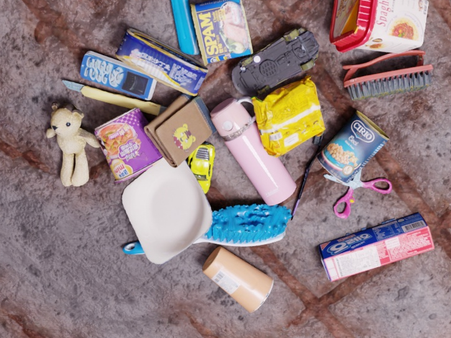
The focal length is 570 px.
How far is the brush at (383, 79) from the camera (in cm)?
96.6
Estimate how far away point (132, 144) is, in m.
0.916
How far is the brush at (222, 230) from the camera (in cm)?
104.9
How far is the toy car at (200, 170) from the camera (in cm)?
102.4
